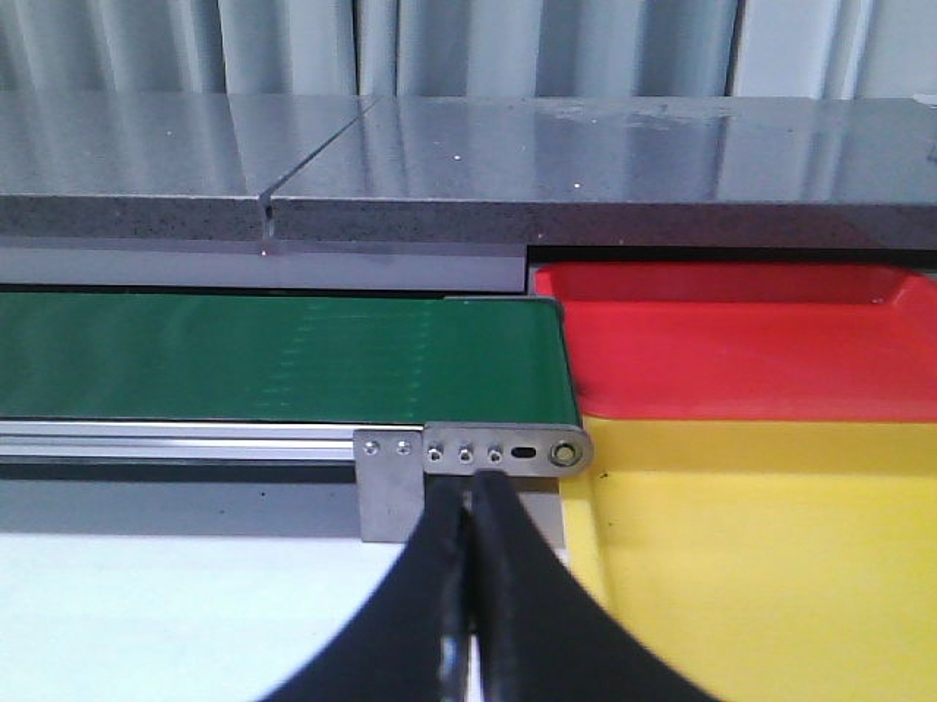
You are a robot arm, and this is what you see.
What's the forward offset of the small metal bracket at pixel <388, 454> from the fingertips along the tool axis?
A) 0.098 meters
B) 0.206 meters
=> B) 0.206 meters
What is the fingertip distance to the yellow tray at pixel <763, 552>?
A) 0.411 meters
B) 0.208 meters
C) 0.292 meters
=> C) 0.292 meters
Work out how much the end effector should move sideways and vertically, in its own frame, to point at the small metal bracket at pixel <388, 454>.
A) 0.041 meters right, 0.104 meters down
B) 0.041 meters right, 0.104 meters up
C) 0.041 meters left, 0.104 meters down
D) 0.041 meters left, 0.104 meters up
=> C) 0.041 meters left, 0.104 meters down
